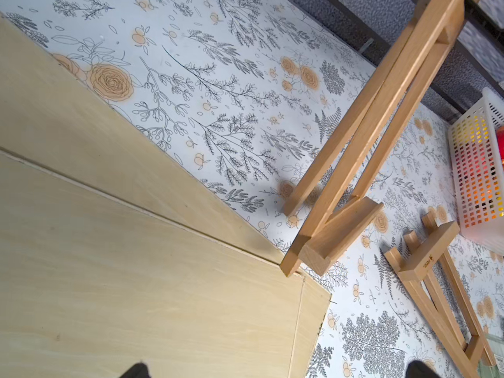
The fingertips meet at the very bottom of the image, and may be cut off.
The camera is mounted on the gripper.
Right now, the pale plywood board at (51, 287) is 19.6 cm from the gripper tips.
Reaching the easel at (411, 63) means the fingers travel 10.6 cm right, 10.1 cm up and 17.0 cm forward.
